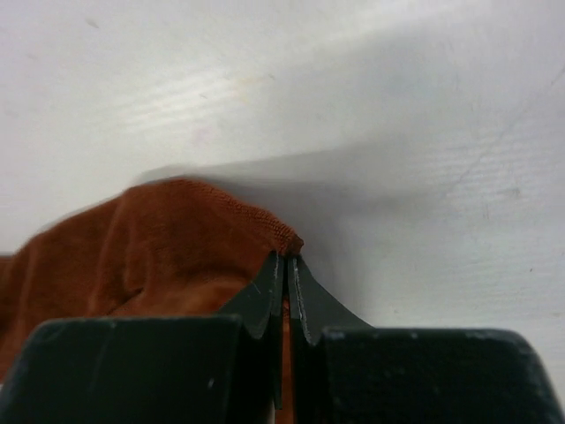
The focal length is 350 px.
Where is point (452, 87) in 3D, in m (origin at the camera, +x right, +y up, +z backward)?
(0.065, 0.052, -0.138)

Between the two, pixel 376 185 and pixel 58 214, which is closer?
pixel 376 185

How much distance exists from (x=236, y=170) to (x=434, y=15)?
0.354 feet

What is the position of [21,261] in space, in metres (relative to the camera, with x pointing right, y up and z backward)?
(-0.187, -0.030, -0.239)

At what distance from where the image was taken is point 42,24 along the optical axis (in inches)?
6.73

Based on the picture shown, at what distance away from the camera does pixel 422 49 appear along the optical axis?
13.5cm

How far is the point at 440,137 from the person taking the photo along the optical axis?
5.76 inches

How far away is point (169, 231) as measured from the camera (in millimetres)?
191

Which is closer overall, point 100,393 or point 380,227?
point 100,393

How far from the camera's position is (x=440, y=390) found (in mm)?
30

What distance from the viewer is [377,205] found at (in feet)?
0.542

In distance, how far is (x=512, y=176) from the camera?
0.145 metres

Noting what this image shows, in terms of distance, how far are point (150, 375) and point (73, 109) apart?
0.660 ft

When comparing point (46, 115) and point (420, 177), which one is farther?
point (46, 115)

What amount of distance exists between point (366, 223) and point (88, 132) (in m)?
0.158

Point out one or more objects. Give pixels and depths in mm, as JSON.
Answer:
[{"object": "brown towel", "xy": [168, 247], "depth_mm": 193}]

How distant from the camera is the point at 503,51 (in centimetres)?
12.9
